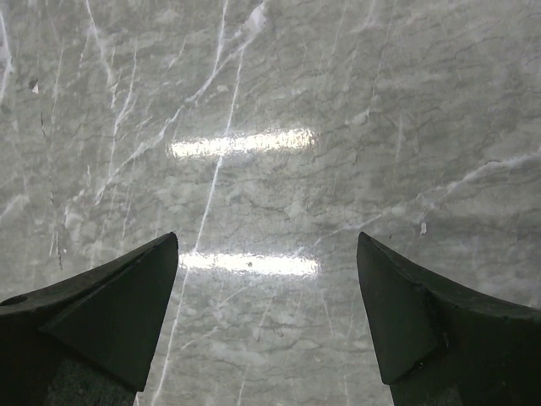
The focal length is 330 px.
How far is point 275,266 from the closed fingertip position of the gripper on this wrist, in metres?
0.110

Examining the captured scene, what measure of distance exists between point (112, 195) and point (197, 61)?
142 millimetres

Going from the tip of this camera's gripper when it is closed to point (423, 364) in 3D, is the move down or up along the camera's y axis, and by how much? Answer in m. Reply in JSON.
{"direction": "down", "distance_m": 0.021}

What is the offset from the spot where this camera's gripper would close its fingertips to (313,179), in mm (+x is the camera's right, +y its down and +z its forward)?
(31, -34, 88)

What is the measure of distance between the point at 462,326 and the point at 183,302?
261mm

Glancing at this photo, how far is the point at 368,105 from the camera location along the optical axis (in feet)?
0.718

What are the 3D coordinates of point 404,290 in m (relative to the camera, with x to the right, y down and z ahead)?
(0.035, 0.025, 0.092)

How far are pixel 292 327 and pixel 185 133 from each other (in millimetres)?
175

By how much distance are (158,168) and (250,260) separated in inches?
4.33

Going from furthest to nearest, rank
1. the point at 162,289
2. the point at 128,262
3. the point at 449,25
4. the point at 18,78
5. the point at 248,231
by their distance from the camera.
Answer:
1. the point at 18,78
2. the point at 248,231
3. the point at 449,25
4. the point at 162,289
5. the point at 128,262

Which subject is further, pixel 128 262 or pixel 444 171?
pixel 444 171

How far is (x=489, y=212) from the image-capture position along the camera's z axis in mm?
202

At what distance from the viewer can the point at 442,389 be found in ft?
0.242

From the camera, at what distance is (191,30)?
0.255 m

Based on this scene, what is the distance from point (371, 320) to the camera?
0.413 feet

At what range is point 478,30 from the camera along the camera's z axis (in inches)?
7.62

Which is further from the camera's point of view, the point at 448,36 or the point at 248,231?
the point at 248,231

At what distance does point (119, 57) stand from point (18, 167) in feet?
0.552

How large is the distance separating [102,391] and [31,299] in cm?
3.1

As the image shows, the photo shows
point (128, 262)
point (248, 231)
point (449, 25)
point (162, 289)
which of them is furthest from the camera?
point (248, 231)

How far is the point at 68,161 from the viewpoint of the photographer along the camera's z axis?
313mm

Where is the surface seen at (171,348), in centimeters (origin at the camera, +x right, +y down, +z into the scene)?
(-9.6, 13.3, 29.8)

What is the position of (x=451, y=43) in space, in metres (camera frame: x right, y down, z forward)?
(0.106, -0.095, 0.199)

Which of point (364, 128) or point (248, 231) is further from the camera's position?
point (248, 231)

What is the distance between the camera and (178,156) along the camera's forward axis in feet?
0.892

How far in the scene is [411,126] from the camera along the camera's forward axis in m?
0.212

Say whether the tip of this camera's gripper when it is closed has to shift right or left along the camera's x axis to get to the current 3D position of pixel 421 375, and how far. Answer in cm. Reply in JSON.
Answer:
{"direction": "right", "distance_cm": 4.1}
